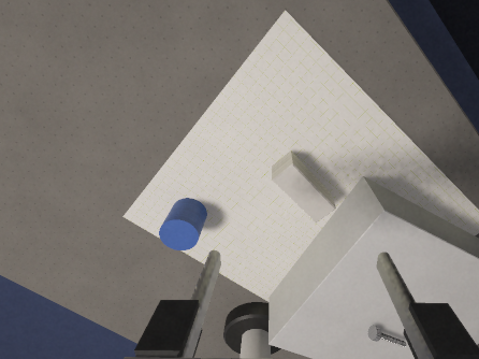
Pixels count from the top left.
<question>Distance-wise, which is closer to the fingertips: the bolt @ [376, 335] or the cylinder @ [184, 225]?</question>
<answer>The cylinder.</answer>
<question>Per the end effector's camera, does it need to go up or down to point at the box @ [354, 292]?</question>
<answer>Down.</answer>
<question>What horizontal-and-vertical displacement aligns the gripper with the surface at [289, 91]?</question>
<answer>Left: 0.4 cm / up: 8.4 cm.</answer>
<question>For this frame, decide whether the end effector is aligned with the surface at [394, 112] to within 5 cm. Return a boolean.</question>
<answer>False</answer>
